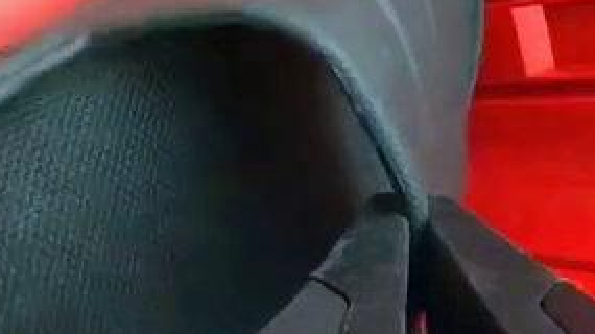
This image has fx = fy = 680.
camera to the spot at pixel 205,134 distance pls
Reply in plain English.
The z-distance from the camera to the spot at pixel 205,134 is 15.1 centimeters.
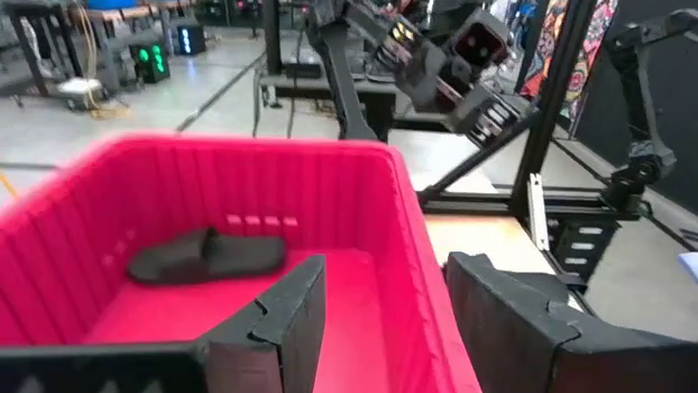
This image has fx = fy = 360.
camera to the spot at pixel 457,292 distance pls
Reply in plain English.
The z-distance from the camera to the spot at pixel 457,292 is 9.6 centimeters.
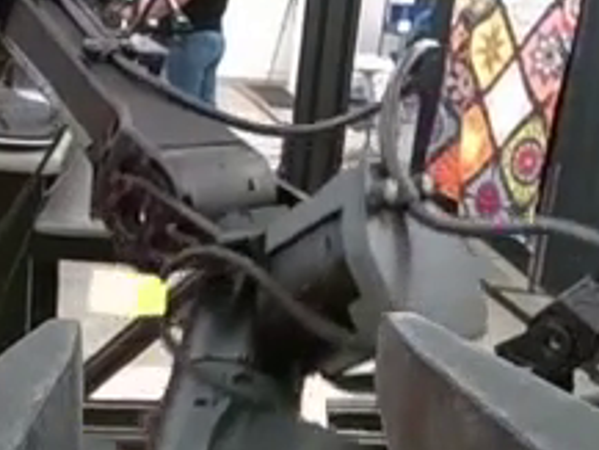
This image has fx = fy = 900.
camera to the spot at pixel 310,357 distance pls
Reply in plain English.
The z-distance from the camera to the spot at pixel 310,357 is 36.1 centimeters.
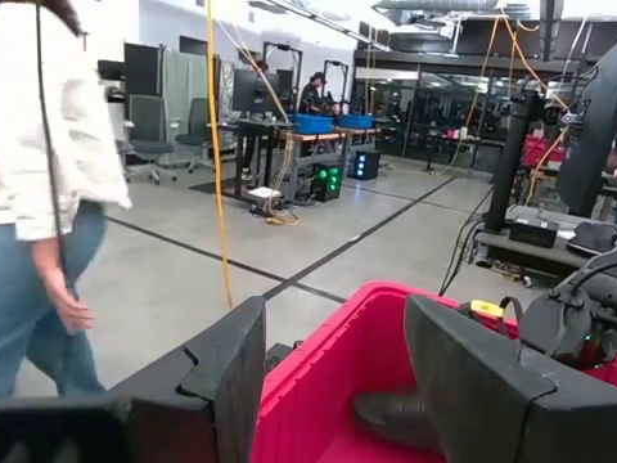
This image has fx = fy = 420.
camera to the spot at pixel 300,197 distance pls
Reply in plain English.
The z-distance from the camera to the spot at pixel 300,197 is 488.0 centimeters.
